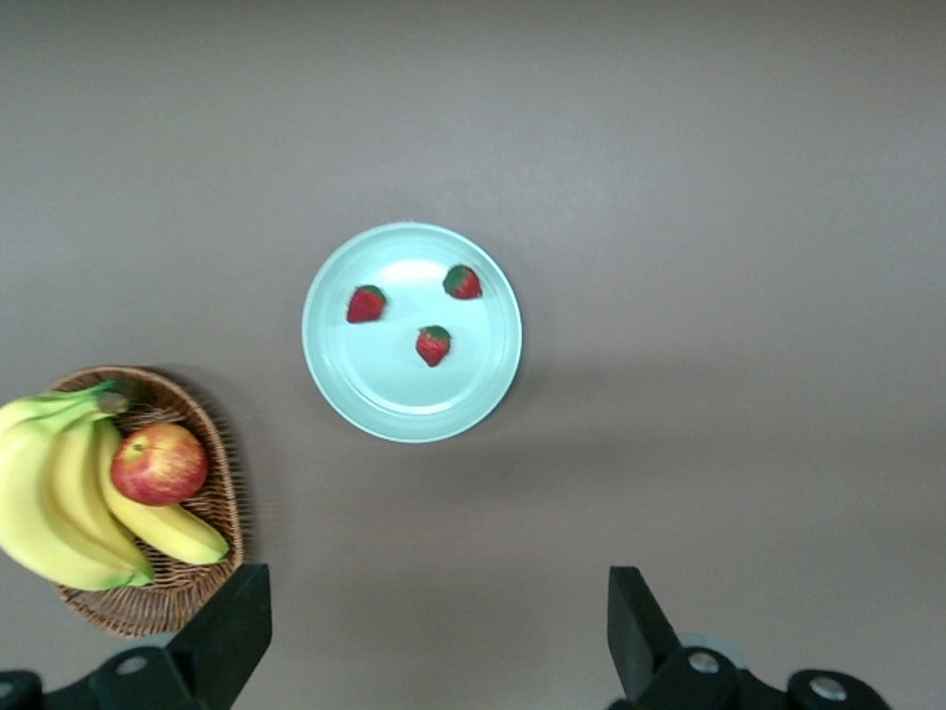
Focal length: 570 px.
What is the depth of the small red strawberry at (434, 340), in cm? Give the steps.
True span ≈ 3.2 cm
Opposite edges: (420, 355), (445, 329)
Span in pixels = √((445 - 420)² + (355 - 329)²) = 36 px
Depth = focal length · true span / span in pixels = 570 · 3.2 / 36 = 50.7 cm
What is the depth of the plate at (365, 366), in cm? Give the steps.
True span ≈ 19.8 cm
Opposite edges: (302, 332), (521, 332)
Span in pixels = 521 - 302 = 219 px
Depth = focal length · true span / span in pixels = 570 · 19.8 / 219 = 51.5 cm
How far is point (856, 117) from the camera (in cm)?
48.7
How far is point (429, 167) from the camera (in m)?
0.512
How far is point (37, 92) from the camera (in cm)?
51.9
